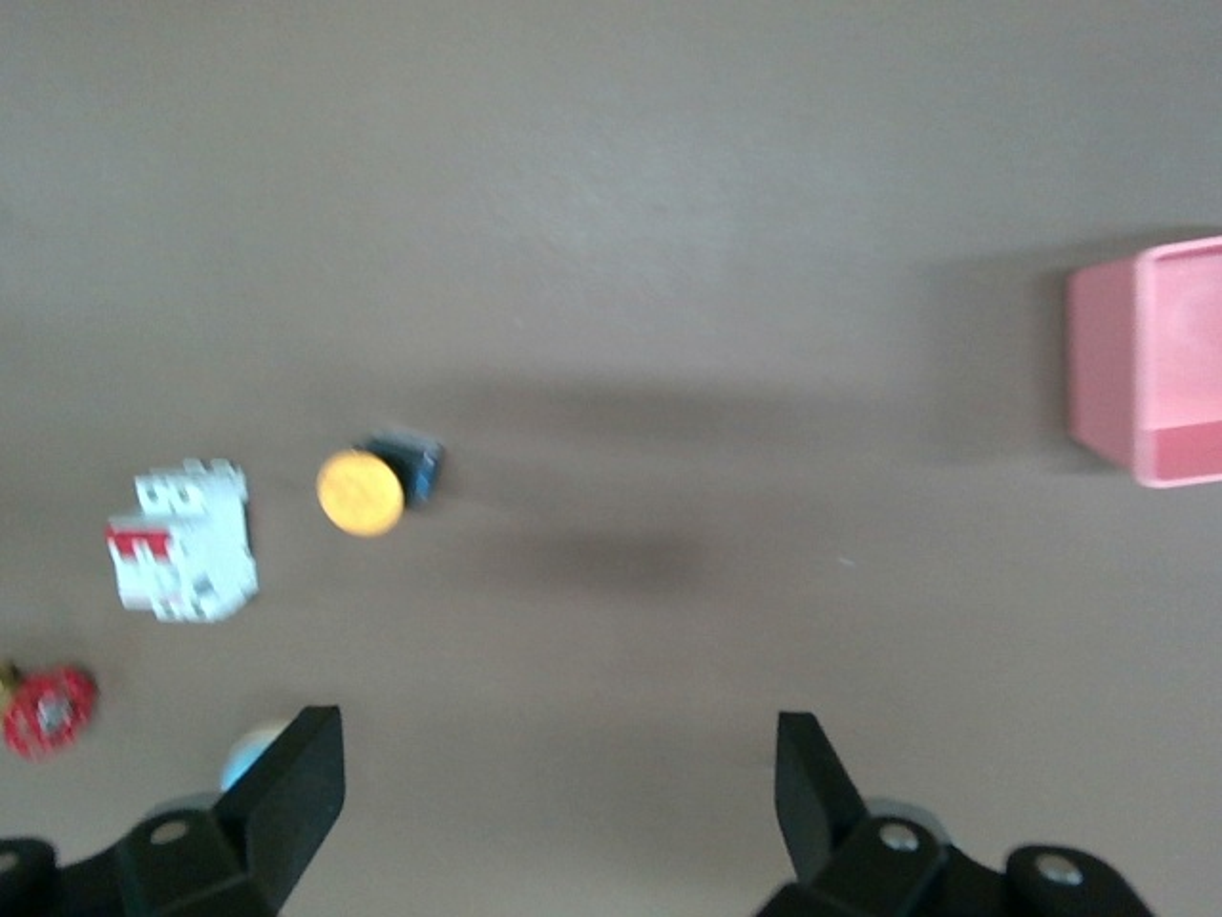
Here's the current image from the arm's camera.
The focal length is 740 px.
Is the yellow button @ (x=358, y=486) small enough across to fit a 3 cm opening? nope
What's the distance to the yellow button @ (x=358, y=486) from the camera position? 34.7 cm
